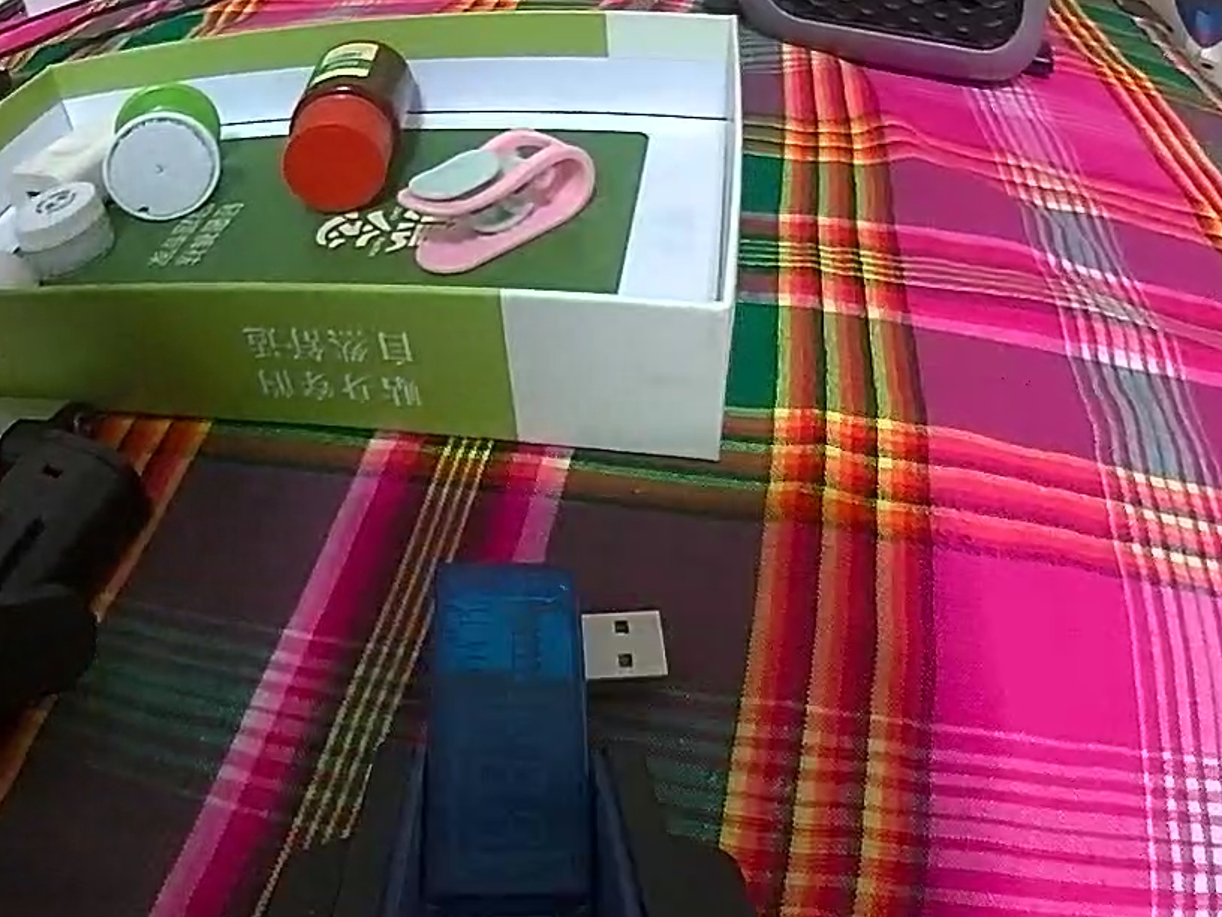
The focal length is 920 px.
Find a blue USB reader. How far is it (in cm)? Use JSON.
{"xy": [508, 823], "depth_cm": 11.2}
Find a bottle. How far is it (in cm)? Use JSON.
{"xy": [358, 93], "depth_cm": 21.9}
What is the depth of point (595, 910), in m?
0.11
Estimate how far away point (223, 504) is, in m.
0.17
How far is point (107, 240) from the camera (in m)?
0.23
